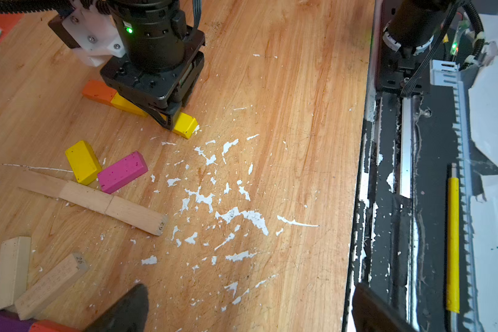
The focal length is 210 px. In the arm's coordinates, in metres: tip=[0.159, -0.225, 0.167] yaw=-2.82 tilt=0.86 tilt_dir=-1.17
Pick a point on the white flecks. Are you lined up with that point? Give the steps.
White flecks: pixel (254, 218)
Where the gripper would land, going straight down: (262, 277)
Offset right in the image ≈ -0.007 m
Offset up in the image ≈ 0.065 m
Image right, in the arm's axes = (cos(yaw), sin(yaw)) = (cos(-2.82), sin(-2.82)) = (-0.949, -0.316)
Image up, in the arm's axes = (-sin(yaw), cos(yaw)) = (0.316, -0.949)
Move = offset right × image right + offset up × image up = -0.007 × (-0.949, -0.316) + 0.065 × (0.316, -0.949) = (0.027, -0.059) m
Target = tip + move = (0.159, -0.225) + (0.027, -0.059) = (0.186, -0.284) m
Length of the move = √(0.027² + (-0.059)²) = 0.065 m
Lined up (within 0.02 m)? 0.065 ≥ 0.02, so no
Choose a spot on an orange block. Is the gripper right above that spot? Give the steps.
Orange block: pixel (100, 92)
Where the gripper would land, going straight down: (262, 277)
Offset right in the image ≈ -0.257 m
Offset up in the image ≈ 0.257 m
Image right, in the arm's axes = (cos(yaw), sin(yaw)) = (cos(-2.82), sin(-2.82)) = (-0.949, -0.316)
Image up, in the arm's axes = (-sin(yaw), cos(yaw)) = (0.316, -0.949)
Move = offset right × image right + offset up × image up = -0.257 × (-0.949, -0.316) + 0.257 × (0.316, -0.949) = (0.325, -0.163) m
Target = tip + move = (0.159, -0.225) + (0.325, -0.163) = (0.484, -0.388) m
Length of the move = √(0.325² + (-0.163)²) = 0.364 m
Lined up (within 0.02 m)? 0.364 ≥ 0.02, so no
